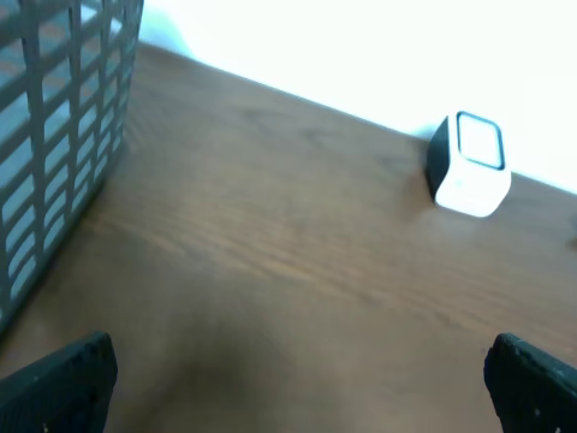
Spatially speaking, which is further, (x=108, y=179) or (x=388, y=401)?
(x=108, y=179)

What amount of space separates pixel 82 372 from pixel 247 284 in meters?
0.251

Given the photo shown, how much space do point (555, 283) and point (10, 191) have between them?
55.0 centimetres

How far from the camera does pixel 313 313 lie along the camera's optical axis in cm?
33.5

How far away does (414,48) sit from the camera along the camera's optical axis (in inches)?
21.11

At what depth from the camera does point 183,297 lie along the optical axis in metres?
0.310

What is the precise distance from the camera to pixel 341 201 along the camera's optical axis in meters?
0.454

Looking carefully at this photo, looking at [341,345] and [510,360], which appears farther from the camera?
[341,345]

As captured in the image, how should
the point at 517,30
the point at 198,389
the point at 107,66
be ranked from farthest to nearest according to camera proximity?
the point at 517,30
the point at 198,389
the point at 107,66

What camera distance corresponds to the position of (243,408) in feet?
0.870

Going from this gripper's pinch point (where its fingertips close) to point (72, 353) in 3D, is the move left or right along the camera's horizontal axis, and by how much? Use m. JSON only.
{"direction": "left", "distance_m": 0.048}

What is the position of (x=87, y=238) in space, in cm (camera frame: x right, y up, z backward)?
(-16.4, -1.8, -32.1)

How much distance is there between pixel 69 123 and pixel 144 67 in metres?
0.354

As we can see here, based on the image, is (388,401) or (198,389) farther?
(388,401)

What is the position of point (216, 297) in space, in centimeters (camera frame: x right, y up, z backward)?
(-5.8, -6.6, -31.9)

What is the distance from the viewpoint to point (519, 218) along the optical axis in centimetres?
55.1

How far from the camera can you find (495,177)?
0.478m

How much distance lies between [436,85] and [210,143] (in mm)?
346

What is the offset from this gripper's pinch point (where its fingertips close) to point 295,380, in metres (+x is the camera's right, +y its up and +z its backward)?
(0.003, -0.088, -0.194)

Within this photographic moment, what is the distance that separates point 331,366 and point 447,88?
450mm

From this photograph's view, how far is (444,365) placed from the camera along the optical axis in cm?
33.7

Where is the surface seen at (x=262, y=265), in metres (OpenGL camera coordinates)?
(-0.023, -0.044, -0.354)

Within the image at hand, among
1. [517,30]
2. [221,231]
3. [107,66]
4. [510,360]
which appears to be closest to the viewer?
[510,360]

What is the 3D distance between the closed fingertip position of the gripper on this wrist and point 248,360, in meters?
0.210

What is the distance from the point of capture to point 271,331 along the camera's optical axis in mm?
312

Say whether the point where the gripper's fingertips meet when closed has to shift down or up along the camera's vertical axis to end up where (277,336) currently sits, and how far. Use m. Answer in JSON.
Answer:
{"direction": "down", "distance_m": 0.061}

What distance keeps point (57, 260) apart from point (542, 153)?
2.248 feet
